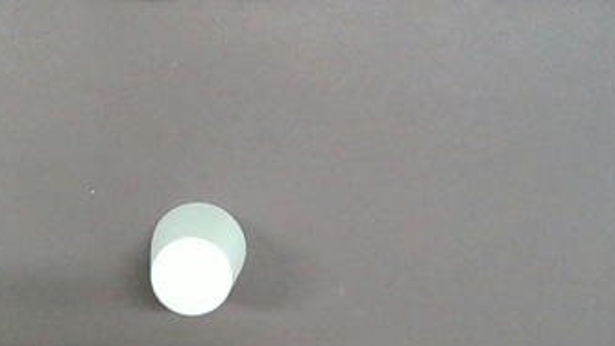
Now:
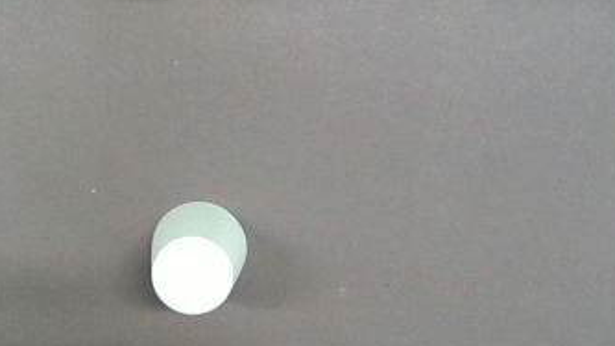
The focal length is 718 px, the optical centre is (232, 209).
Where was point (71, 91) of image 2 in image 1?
[70, 92]
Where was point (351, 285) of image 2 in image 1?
[350, 286]
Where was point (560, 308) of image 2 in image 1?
[559, 308]
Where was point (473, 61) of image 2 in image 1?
[472, 62]
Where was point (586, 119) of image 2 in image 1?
[584, 120]
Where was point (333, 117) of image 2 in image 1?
[332, 118]
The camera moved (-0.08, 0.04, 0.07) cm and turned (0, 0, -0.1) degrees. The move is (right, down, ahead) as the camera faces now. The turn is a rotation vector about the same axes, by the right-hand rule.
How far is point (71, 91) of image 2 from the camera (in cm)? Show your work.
Same point in image 1: (70, 92)
Lens distortion: small
With the camera's turn undone = (70, 92) rotated by (0, 0, 0.1) degrees = (70, 92)
Disparity in x = 70 - 71 = -1 px, too small to triangulate
Depth by eye ≈ 55.6 cm
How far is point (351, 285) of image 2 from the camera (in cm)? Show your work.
Same point in image 1: (350, 286)
Lens distortion: small
With the camera's turn undone = (350, 286) rotated by (0, 0, 0.1) degrees = (350, 286)
Disparity in x = 350 - 351 = -1 px, too small to triangulate
Depth by eye ≈ 58.3 cm
